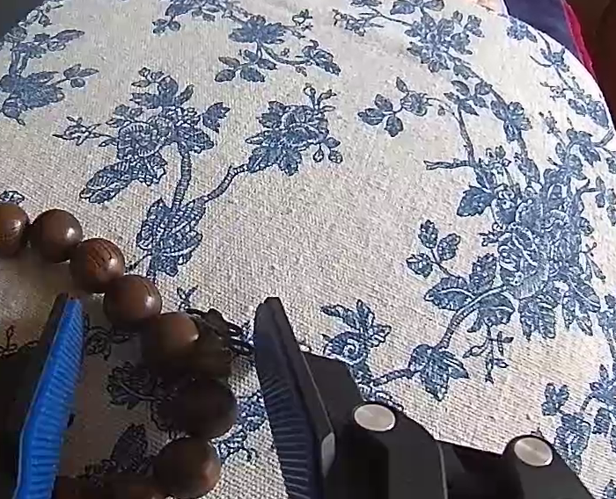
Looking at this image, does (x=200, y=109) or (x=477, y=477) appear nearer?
(x=477, y=477)

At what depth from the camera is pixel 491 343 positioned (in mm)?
152

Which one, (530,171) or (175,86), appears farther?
(530,171)

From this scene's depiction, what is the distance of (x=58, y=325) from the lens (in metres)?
0.098

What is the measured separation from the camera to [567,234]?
7.33 inches

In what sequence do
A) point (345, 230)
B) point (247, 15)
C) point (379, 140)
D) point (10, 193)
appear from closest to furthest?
point (10, 193) < point (345, 230) < point (379, 140) < point (247, 15)

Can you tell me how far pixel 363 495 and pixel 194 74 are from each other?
0.152 metres

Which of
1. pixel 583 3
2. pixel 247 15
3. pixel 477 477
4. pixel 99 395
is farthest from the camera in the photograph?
pixel 583 3

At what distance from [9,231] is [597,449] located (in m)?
0.179

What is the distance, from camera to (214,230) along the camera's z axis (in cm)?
14.7

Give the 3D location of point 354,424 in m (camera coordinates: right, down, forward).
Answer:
(0.008, 0.027, 0.082)

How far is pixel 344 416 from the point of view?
0.086 metres

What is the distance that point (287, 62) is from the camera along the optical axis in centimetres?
19.7

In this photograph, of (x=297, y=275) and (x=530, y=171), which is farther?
(x=530, y=171)

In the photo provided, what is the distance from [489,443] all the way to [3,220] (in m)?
0.139

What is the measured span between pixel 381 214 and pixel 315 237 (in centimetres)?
2.4

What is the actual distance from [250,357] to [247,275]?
0.023m

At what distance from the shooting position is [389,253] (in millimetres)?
159

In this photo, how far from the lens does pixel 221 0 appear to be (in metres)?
0.210

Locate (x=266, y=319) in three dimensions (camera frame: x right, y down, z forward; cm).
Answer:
(-0.8, 1.5, 11.4)

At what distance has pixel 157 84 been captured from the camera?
17.3 cm

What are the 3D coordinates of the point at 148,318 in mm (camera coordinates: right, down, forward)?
(-36, 16, 120)

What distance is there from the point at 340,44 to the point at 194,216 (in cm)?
10.8
